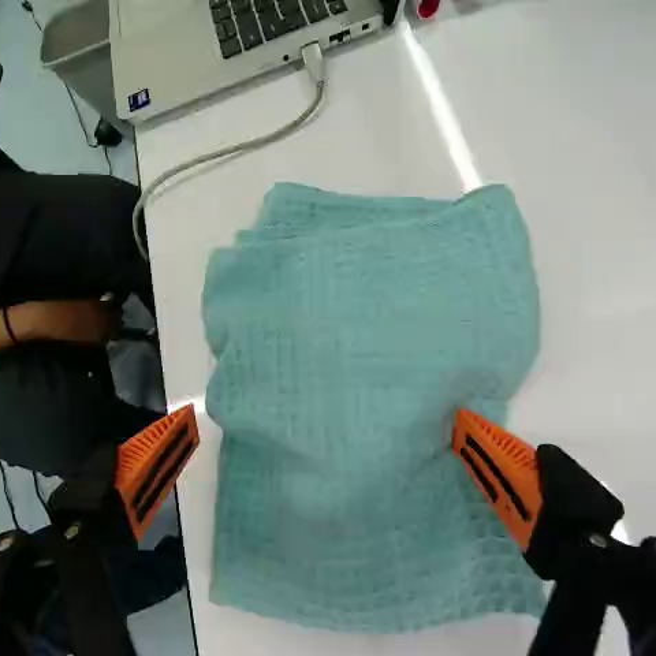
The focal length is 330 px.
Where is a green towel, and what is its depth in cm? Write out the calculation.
Location: (362, 342)
Opposite edges: (368, 197), (377, 631)
Span in the image = sqrt((377 - 368)^2 + (631 - 197)^2) = 434 px
True span ≈ 23.2 cm
Distance from the camera = focal length * true span / span in the image = 330 * 23.2 / 434 = 17.6 cm
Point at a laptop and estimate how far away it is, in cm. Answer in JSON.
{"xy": [172, 53], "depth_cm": 26.7}
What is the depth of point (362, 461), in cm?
16.0
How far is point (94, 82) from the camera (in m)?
1.045
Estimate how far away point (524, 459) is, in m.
0.127
